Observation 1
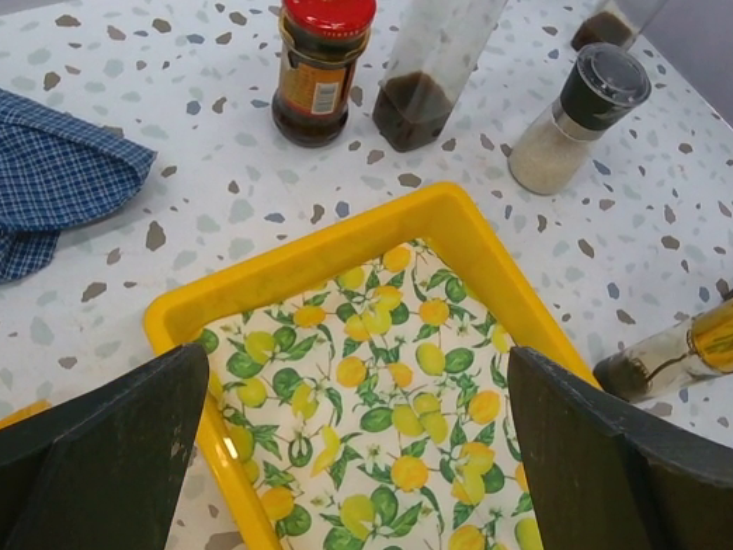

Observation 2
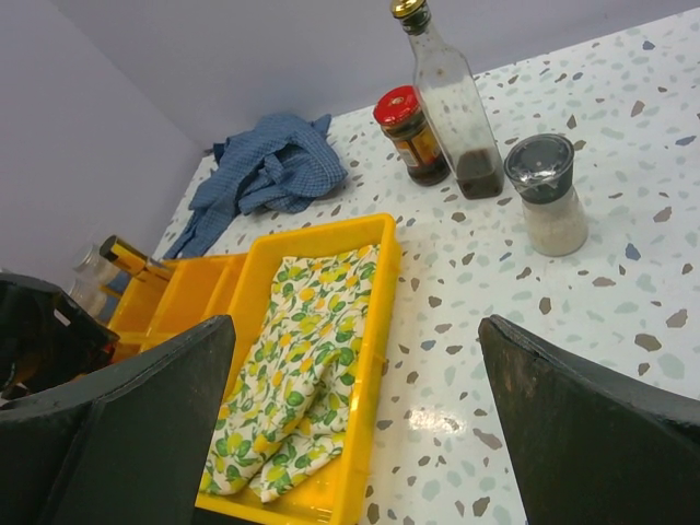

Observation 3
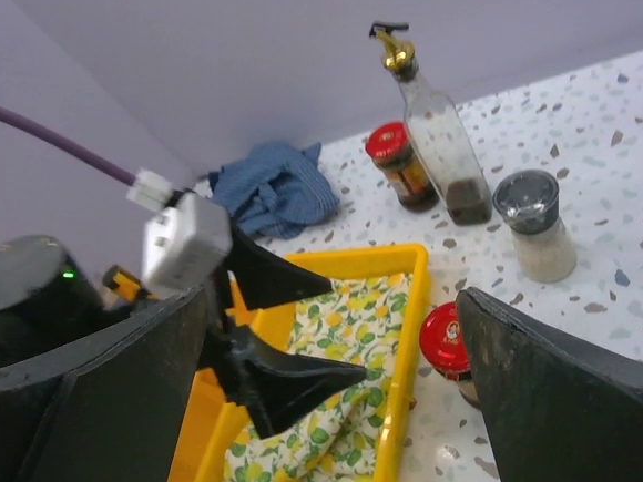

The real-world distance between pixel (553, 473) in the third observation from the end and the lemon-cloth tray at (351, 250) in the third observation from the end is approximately 31 centimeters.
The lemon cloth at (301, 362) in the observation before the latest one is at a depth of 51 centimeters.
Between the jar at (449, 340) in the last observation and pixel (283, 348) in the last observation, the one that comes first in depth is the jar at (449, 340) in the last observation.
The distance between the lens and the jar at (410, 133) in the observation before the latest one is 56 centimeters.
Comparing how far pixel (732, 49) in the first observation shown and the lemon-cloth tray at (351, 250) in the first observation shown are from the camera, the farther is pixel (732, 49) in the first observation shown.
